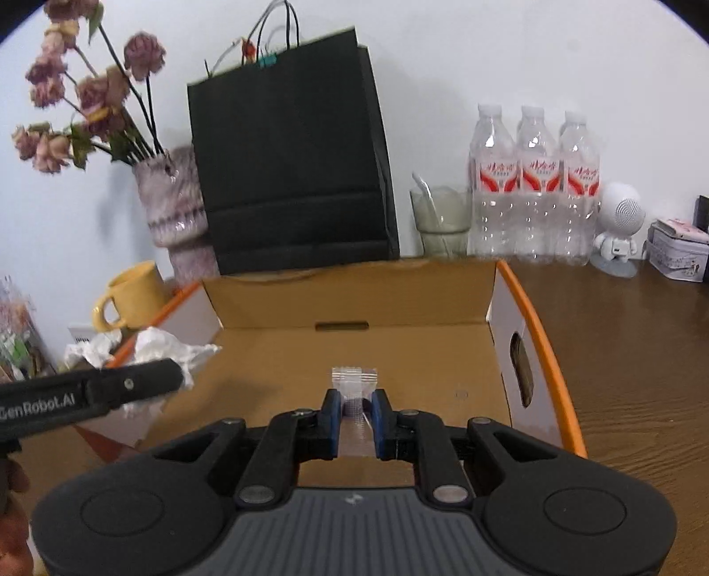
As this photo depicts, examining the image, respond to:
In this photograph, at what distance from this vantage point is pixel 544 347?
0.17 meters

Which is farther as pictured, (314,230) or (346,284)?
(314,230)

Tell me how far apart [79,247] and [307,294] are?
0.82 metres

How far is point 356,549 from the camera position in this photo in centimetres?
4.3

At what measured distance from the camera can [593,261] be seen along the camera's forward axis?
1.316 ft

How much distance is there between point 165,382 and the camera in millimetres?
128

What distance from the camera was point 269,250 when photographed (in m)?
0.43

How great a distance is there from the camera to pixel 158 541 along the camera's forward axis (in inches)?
1.46

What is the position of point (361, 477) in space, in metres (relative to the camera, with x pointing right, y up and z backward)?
(0.004, -0.105, -0.201)

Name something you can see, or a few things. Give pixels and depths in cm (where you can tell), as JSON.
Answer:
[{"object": "clear sachet", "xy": [355, 385]}, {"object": "white figurine", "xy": [618, 230], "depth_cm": 34.8}, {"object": "glass", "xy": [441, 222]}]

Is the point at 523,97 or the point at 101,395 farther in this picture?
the point at 523,97

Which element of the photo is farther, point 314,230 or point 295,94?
point 314,230

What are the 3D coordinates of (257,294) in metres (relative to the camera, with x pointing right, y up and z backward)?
(-0.108, 0.027, -0.353)

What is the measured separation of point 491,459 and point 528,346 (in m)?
0.16

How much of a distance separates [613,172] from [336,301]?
466 millimetres

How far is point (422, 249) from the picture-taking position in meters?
0.49

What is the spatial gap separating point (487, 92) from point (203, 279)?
450mm

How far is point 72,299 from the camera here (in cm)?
81.0
